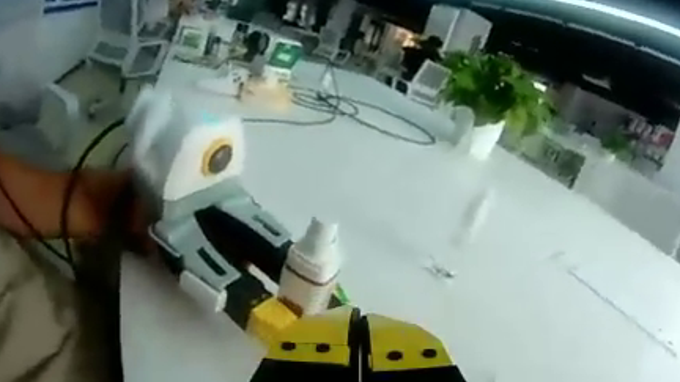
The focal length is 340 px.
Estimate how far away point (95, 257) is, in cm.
21.5
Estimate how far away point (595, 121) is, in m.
4.13
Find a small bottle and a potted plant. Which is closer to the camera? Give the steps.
Small bottle: at (310, 271), depth ≈ 17.3 cm
Potted plant: at (488, 85), depth ≈ 84.5 cm
Compare the depths: 17.3 < 84.5
Answer: small bottle
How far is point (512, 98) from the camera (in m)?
0.83
